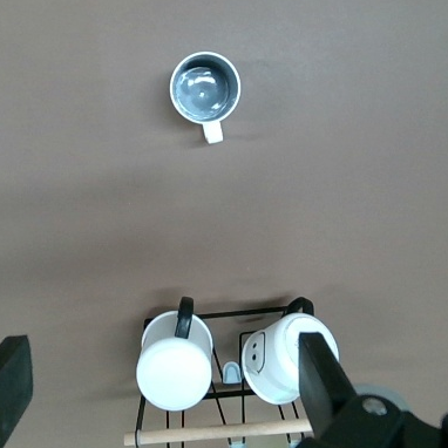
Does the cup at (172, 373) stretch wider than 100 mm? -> No
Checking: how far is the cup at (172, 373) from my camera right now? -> 501 mm
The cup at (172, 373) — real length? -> 116 mm
